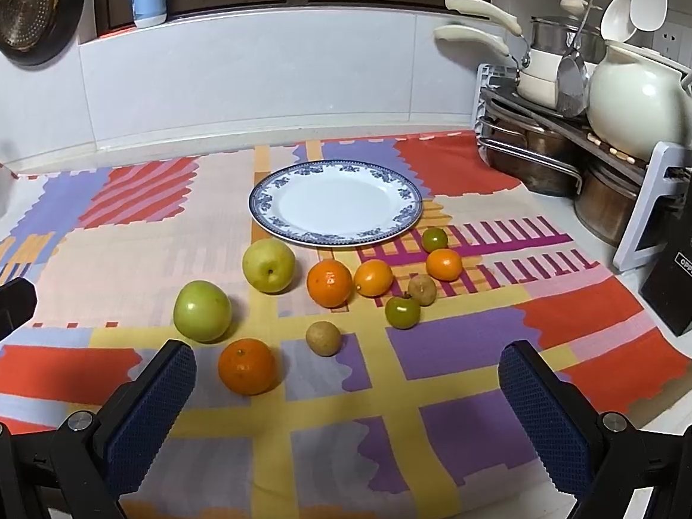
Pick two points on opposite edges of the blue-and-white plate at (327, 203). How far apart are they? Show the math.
Real span ≈ 21.7 cm
Edges: (249, 204), (422, 204)
Span in the image = 422 − 249 = 173 px
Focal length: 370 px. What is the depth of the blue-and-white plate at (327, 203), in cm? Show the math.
Depth = focal length × real span / span in the image = 370 × 21.7 / 173 = 46.4 cm
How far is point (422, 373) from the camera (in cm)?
26.0
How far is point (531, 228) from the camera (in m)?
0.44
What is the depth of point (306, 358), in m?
0.27
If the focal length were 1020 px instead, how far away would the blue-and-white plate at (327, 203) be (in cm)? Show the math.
Depth = focal length × real span / span in the image = 1020 × 21.7 / 173 = 127.9 cm
